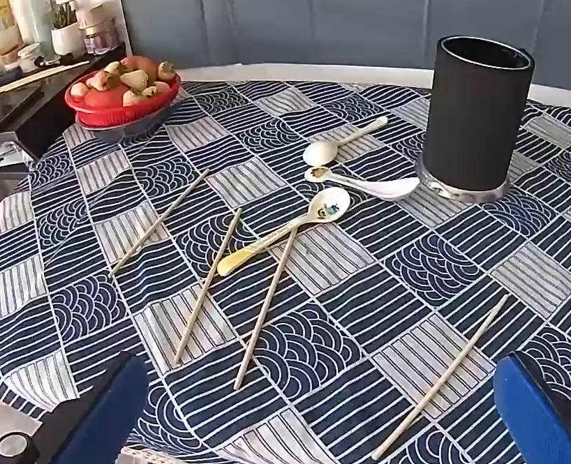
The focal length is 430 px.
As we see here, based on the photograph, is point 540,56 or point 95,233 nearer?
point 95,233

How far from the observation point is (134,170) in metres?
0.54

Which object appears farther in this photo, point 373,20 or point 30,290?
point 373,20

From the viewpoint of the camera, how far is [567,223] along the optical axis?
41.3 centimetres

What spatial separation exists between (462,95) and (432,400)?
11.29 inches

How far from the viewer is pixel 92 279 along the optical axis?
0.41 meters

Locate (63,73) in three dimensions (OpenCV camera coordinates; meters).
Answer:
(-0.433, -0.303, 0.711)

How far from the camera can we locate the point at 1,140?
0.57 m

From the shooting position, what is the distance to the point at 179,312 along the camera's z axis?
372 millimetres

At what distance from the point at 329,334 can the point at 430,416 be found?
107 millimetres

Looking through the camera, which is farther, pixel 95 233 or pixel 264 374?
pixel 95 233

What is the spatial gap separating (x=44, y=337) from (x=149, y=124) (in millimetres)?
352

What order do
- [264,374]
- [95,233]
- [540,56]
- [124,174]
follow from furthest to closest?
1. [540,56]
2. [124,174]
3. [95,233]
4. [264,374]

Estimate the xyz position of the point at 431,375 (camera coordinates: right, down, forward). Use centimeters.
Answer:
(11.2, 11.2, 30.7)

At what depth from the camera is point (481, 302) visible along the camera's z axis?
1.154 ft

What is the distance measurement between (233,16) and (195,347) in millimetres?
617

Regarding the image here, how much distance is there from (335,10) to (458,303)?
0.56 metres

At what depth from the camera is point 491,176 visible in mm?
438

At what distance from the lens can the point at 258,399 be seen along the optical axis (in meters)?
0.30

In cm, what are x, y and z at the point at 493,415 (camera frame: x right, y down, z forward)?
(15.3, 13.8, 27.2)

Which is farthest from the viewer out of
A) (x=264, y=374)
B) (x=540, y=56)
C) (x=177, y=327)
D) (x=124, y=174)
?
(x=540, y=56)

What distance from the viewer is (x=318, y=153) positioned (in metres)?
0.52

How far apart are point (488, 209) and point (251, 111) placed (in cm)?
37.7
